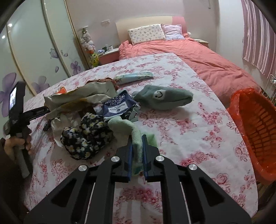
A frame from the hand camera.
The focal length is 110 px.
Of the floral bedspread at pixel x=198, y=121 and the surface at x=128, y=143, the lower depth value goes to the surface at x=128, y=143.
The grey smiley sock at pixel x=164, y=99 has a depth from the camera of 6.8 inches.
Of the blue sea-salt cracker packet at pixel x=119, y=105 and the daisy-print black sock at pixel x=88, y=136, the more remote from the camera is the blue sea-salt cracker packet.
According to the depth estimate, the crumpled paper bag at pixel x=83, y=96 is 5.9 inches from the camera.
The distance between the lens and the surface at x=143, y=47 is 56.0 inches.
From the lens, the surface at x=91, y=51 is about 68.5 inches away.
